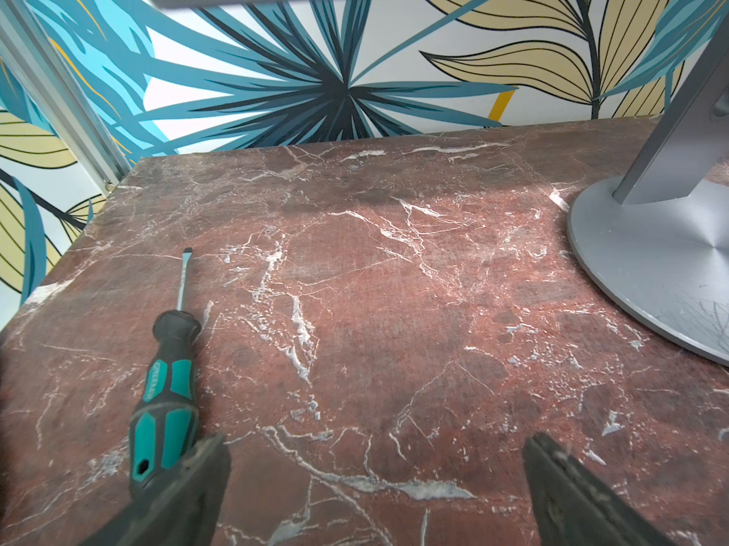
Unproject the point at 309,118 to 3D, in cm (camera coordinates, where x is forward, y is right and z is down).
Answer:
(40.3, -7.1, -19.1)

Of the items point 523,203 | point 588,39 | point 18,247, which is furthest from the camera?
point 588,39

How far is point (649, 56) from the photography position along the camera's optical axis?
38.2 centimetres

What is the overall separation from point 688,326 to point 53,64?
61.5cm

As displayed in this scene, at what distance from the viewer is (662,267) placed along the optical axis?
0.22 meters

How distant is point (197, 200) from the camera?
33.1 centimetres

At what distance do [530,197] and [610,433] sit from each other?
0.686 ft

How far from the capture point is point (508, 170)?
33.3cm

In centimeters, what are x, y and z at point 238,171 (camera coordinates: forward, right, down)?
(36.5, -14.8, -11.2)

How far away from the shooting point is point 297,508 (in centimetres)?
15.2

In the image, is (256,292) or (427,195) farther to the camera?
(427,195)

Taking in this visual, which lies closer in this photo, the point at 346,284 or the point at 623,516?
the point at 623,516

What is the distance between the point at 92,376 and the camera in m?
0.21

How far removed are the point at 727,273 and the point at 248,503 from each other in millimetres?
340

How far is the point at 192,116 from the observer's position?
393 millimetres

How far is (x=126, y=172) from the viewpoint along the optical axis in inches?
16.70

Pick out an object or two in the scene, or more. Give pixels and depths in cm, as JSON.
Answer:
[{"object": "teal screwdriver", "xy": [165, 392], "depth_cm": 16.6}]

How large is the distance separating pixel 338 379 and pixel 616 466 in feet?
0.51
